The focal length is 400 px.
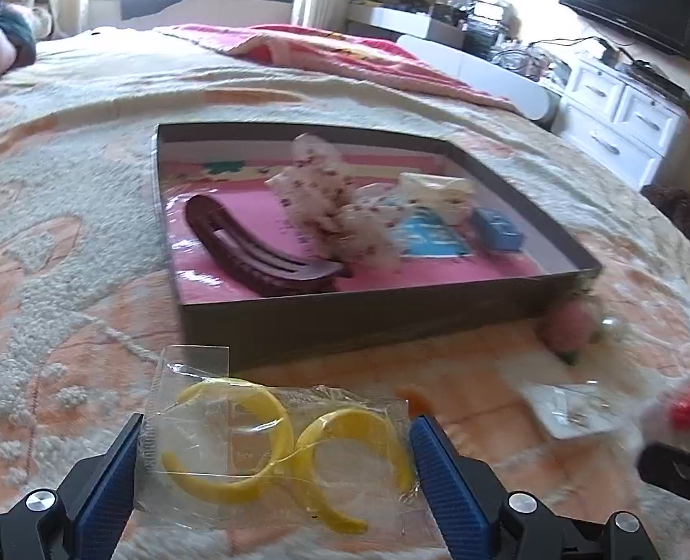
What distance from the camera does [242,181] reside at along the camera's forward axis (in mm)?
304

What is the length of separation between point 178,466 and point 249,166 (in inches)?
11.25

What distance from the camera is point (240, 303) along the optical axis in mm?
143

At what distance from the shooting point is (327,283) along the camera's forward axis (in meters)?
0.190

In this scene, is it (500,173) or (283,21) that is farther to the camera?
(283,21)

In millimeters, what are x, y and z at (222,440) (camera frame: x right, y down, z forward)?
(-30, 41, 93)

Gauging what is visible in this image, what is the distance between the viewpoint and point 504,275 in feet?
0.943

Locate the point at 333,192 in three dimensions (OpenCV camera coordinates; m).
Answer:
(-0.006, -0.056, 0.253)

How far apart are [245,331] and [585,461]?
0.175 metres

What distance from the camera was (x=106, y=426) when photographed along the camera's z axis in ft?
0.409

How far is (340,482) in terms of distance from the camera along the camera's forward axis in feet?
0.309

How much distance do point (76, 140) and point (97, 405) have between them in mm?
336

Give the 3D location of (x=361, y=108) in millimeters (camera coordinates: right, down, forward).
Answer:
(32, -266, 585)

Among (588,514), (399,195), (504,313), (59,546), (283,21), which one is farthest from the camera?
(283,21)

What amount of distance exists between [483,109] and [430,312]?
87.8cm

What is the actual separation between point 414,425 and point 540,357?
5.99 inches

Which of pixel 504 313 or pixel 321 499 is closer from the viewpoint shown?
pixel 321 499

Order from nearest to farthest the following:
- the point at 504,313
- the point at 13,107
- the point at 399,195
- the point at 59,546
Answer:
the point at 59,546, the point at 504,313, the point at 399,195, the point at 13,107

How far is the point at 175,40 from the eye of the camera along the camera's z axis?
98.8 centimetres

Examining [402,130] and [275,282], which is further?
[402,130]

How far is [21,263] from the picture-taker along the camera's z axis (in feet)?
0.617

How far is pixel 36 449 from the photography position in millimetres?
106

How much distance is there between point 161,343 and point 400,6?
3.076 metres
